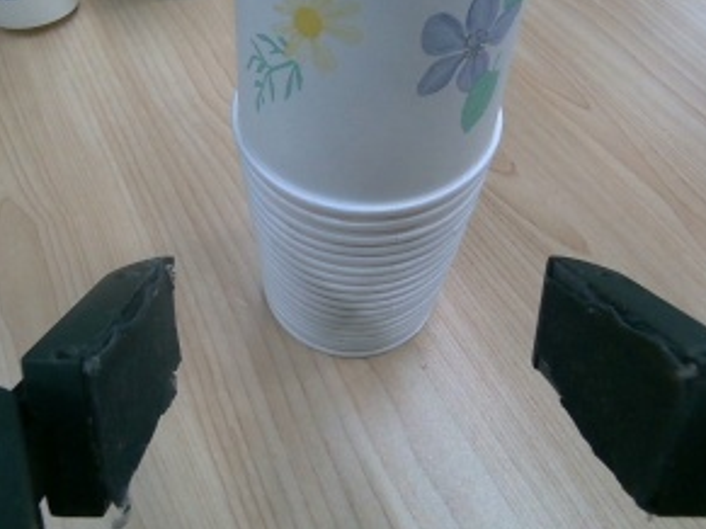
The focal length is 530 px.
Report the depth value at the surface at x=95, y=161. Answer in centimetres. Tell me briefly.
The surface at x=95, y=161 is at a depth of 25.1 centimetres.
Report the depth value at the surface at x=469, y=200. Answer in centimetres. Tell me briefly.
The surface at x=469, y=200 is at a depth of 14.5 centimetres.
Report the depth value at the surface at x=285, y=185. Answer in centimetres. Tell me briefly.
The surface at x=285, y=185 is at a depth of 12.7 centimetres.
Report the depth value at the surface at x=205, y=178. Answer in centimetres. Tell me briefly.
The surface at x=205, y=178 is at a depth of 24.9 centimetres.
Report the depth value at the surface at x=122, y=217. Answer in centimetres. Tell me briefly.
The surface at x=122, y=217 is at a depth of 23.5 centimetres.
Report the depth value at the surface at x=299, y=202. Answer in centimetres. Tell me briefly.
The surface at x=299, y=202 is at a depth of 12.8 centimetres.
